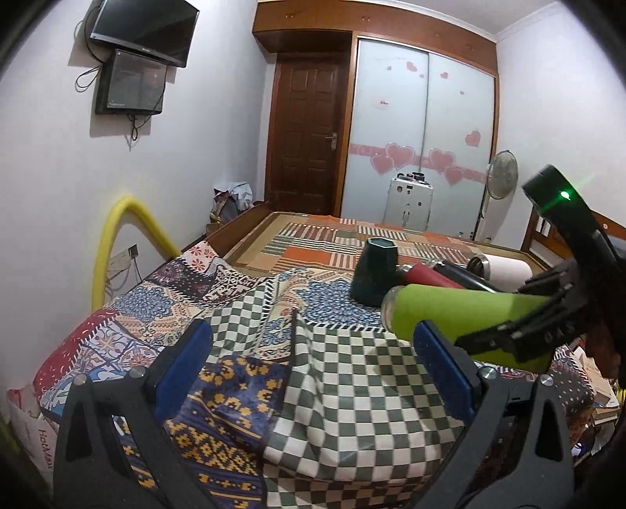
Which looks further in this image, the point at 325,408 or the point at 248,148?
the point at 248,148

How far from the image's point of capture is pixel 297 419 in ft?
0.52

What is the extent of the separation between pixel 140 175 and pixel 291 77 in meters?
2.23

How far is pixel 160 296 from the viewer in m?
0.40

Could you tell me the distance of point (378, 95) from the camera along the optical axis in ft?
5.89

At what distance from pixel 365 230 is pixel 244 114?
1774 millimetres

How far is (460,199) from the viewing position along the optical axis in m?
2.02

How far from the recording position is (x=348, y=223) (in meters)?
1.37

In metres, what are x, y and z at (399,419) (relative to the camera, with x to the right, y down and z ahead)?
(0.076, 0.146, 0.164)

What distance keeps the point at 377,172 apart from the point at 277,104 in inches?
58.53

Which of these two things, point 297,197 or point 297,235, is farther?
point 297,197

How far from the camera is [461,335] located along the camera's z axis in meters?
0.15

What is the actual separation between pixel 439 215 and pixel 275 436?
94.76 inches

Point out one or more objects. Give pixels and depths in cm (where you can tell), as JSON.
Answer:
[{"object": "yellow foam arch", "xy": [103, 251]}, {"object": "patchwork cloth", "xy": [344, 392], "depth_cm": 19.7}, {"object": "green cup", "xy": [462, 313], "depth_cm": 16.1}]

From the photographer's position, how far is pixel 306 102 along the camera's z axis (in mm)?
2400

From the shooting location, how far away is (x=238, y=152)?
2153mm

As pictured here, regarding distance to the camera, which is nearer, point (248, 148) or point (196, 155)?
point (196, 155)

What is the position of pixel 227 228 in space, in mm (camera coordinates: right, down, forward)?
(-312, -86, 830)
